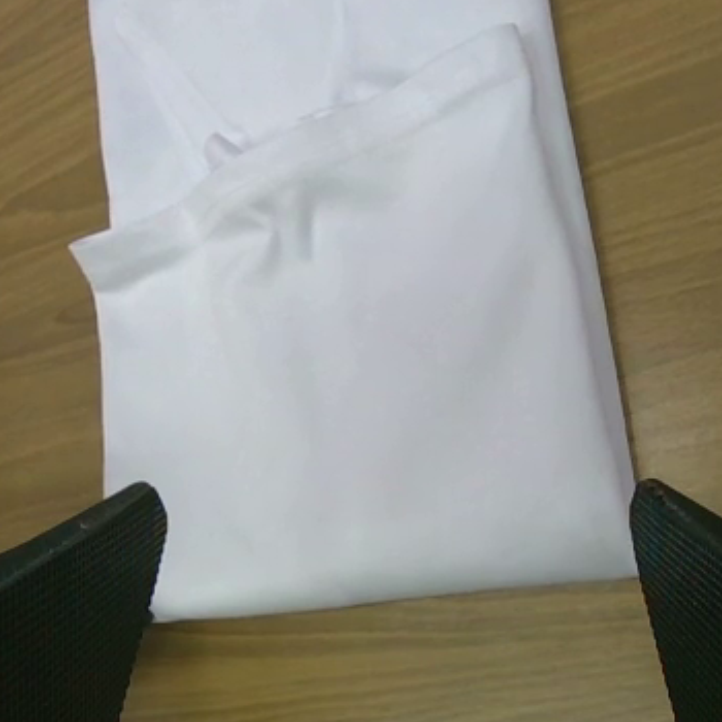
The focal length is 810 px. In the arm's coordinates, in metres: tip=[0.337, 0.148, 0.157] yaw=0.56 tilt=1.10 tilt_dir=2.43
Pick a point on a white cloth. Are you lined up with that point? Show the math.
White cloth: pixel (362, 392)
Where the gripper would land if it went straight down: (602, 508)
Offset right in the image ≈ -0.084 m
Offset up in the image ≈ 0.043 m
Image right, in the arm's axes = (cos(yaw), sin(yaw)) = (cos(0.56), sin(0.56)) = (0.847, 0.531)
Image up, in the arm's axes = (-sin(yaw), cos(yaw)) = (-0.531, 0.847)
Move = offset right · image right + offset up · image up = -0.084 · (0.847, 0.531) + 0.043 · (-0.531, 0.847) = (-0.094, -0.008) m
Goal = tip + move = (0.337, 0.148) + (-0.094, -0.008) = (0.243, 0.140) m
Length of the move = √((-0.094)² + (-0.008)²) = 0.094 m
Lined up (within 0.02 m)? 0.094 ≥ 0.02, so no
